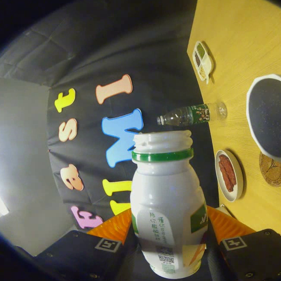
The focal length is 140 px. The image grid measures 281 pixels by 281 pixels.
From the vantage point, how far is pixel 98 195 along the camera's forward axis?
841 millimetres

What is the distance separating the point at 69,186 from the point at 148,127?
0.736 meters

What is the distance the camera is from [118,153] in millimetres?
786

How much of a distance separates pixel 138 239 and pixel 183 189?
0.202ft

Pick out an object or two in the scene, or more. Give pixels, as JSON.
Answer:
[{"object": "little divided dish", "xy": [203, 61]}, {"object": "coaster", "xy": [274, 170]}, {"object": "clear plastic bottle", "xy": [193, 114]}]

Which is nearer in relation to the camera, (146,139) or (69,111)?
(146,139)

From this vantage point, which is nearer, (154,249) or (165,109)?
(154,249)

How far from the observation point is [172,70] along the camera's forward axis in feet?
2.229

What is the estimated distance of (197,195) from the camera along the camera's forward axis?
0.077 metres

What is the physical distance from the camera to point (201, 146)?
0.661 m

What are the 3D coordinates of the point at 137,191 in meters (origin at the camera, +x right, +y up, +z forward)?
(-0.003, -0.036, 0.083)

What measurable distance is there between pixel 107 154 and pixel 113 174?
0.465 ft

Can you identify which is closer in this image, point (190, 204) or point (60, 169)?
point (190, 204)

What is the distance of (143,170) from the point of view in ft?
0.272

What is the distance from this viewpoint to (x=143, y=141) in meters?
0.082

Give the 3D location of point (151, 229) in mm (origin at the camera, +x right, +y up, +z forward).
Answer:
(3, -65, 74)

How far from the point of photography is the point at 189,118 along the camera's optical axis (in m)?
0.383

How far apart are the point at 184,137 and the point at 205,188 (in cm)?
72.7
